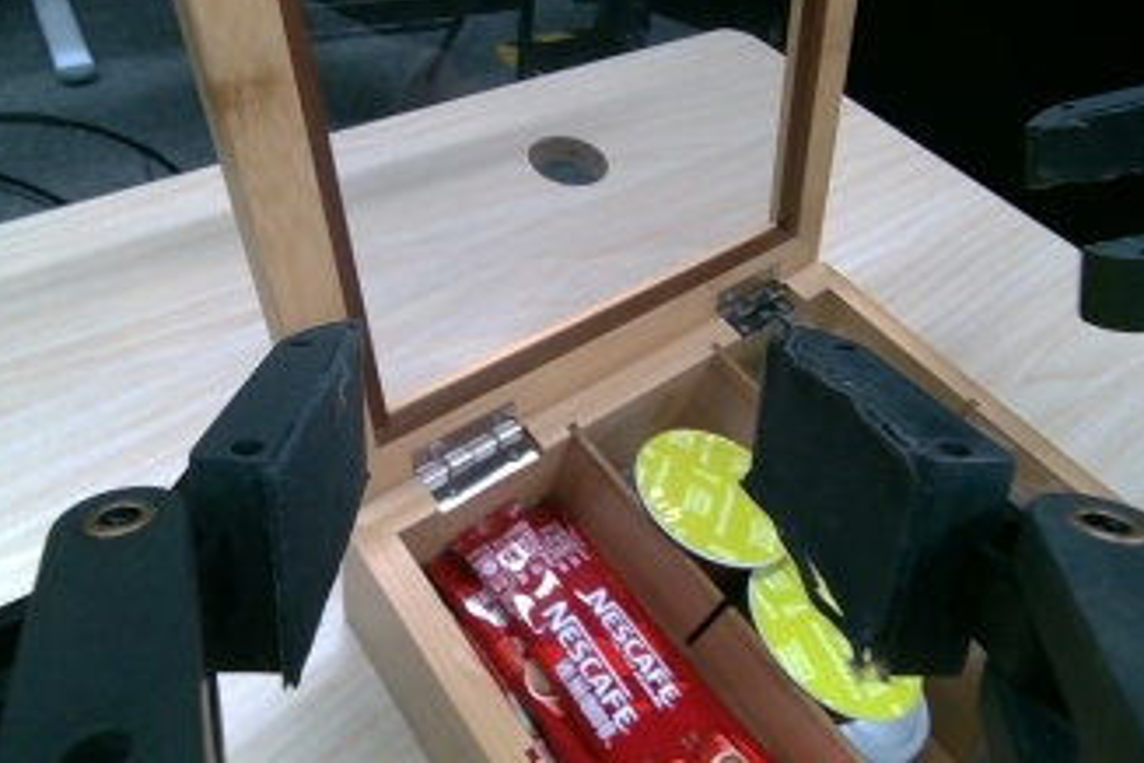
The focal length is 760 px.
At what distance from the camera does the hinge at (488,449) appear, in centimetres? 23.9 centimetres
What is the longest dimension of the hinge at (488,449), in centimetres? 3.8 centimetres
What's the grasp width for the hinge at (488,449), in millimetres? 18 millimetres
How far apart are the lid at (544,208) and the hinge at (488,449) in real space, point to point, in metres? 0.077 metres
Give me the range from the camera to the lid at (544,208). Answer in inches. 9.3 inches
